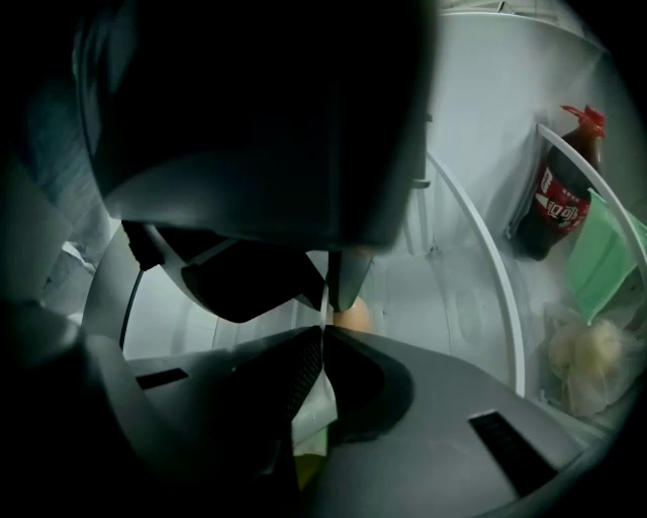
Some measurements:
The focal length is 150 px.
Looking through the camera, the point at (420, 244) is about 0.320 m away.
In the depth comparison of the point at (398, 319) and the point at (201, 327), the closer one is the point at (201, 327).
The distance from the camera to the point at (420, 269) comes out to 0.346 m.
The straight-line distance between the point at (420, 244) and the point at (420, 269) is 0.069 m.
Relative to the camera, the point at (419, 289) sits at a depth of 0.331 m.
